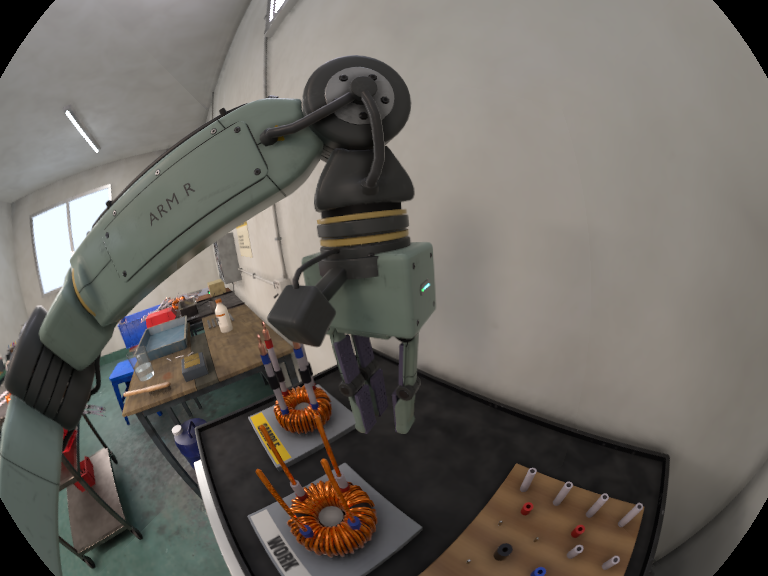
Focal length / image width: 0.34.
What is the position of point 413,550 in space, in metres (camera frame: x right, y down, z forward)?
(0.033, 0.291, 0.187)

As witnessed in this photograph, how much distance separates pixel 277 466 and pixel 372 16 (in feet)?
2.81

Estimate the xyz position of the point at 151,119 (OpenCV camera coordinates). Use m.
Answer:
(-2.602, -1.885, 1.681)

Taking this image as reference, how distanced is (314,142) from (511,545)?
1.329ft

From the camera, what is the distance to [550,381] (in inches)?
13.03

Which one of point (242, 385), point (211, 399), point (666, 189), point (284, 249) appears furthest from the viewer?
point (242, 385)

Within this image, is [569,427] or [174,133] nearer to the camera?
[569,427]

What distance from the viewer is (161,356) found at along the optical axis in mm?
1081

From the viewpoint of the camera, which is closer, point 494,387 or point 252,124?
point 252,124

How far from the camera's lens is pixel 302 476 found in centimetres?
30.3

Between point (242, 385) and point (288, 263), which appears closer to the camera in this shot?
point (288, 263)

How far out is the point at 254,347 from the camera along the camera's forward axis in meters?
1.18

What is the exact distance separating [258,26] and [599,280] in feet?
5.53

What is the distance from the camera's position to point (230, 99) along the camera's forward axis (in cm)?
125.8

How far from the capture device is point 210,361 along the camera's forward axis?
1.05 metres

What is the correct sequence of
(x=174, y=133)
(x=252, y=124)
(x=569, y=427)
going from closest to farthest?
(x=252, y=124) → (x=569, y=427) → (x=174, y=133)

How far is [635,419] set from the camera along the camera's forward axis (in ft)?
0.73

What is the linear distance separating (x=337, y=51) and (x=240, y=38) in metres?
1.44

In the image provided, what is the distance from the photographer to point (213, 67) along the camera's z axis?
4.499ft

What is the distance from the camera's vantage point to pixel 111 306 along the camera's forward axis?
114mm

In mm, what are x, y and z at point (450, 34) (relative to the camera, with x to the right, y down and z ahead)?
(106, -403, 271)

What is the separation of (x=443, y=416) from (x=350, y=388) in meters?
0.27

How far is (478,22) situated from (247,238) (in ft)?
4.95
